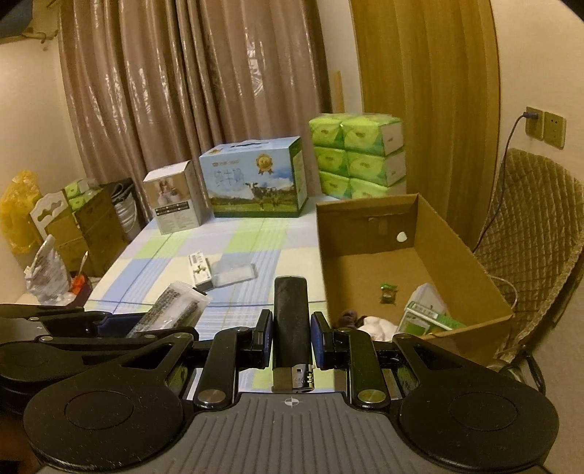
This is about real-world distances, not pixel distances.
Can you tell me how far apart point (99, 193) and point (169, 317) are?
1.497 metres

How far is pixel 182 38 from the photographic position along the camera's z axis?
3.666 ft

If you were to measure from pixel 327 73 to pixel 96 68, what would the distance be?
61.44 inches

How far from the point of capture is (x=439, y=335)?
232 millimetres

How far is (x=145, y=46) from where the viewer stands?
1144 mm

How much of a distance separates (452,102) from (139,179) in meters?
1.781

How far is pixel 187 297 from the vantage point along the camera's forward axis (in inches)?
7.73

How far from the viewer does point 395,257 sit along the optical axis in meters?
0.545

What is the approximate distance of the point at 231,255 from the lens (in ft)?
2.114

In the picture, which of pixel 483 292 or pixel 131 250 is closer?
pixel 483 292

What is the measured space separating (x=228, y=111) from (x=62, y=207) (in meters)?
1.189

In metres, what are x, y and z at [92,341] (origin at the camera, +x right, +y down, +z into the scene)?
(-0.098, 0.044, 0.103)

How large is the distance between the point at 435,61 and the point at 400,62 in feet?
0.393

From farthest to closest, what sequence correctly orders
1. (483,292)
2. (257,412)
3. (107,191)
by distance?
(107,191), (483,292), (257,412)

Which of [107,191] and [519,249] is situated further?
[107,191]

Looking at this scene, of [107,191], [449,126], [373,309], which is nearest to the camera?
[373,309]

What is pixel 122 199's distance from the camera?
1.443 m

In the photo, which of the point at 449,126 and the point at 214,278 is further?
the point at 449,126

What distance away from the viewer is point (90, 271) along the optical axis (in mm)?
1127

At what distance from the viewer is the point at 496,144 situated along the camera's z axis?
0.695 m

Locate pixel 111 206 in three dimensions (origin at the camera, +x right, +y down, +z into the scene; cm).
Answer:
(-107.1, -27.7, 136.0)

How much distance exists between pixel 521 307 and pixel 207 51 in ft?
6.121

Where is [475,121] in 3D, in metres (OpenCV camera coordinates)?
(0.600, -0.427, 0.666)
